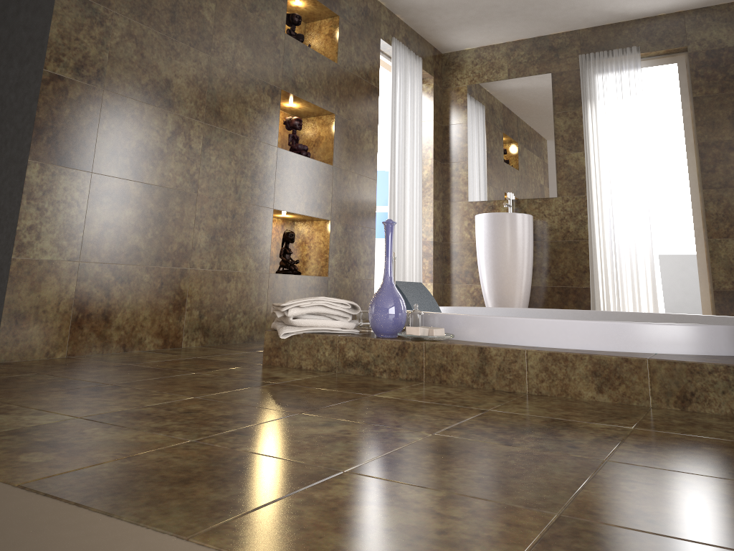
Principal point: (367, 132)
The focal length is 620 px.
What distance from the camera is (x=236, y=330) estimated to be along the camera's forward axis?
10.4ft

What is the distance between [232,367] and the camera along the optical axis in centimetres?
220

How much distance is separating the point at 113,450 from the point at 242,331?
7.22 feet

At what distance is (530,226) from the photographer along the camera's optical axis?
488 cm

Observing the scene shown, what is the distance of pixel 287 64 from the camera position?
12.3 ft

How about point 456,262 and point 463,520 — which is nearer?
point 463,520

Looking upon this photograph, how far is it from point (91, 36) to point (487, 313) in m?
2.46

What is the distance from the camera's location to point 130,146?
2.71 m

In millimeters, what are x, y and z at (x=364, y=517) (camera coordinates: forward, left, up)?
(783, 3, -486)

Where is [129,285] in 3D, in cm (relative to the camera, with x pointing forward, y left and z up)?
(263, 101, -65)

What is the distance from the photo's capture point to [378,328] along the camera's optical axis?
2134 mm

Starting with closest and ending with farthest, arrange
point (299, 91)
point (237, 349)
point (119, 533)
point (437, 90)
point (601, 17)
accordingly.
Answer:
point (119, 533) → point (237, 349) → point (299, 91) → point (601, 17) → point (437, 90)

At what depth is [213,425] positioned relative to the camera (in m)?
1.27

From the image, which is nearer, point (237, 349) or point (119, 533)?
point (119, 533)

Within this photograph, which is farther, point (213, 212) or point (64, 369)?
point (213, 212)

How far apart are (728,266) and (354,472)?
4267mm

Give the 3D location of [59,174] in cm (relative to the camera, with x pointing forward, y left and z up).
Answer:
(241, 120, -16)

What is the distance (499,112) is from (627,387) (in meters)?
3.92

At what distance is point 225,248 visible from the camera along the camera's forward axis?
10.3 ft

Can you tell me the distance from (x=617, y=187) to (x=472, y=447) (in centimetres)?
409

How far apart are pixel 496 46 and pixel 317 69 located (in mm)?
2244

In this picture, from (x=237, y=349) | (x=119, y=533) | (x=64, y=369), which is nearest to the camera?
(x=119, y=533)

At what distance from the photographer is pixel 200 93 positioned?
3.10 m
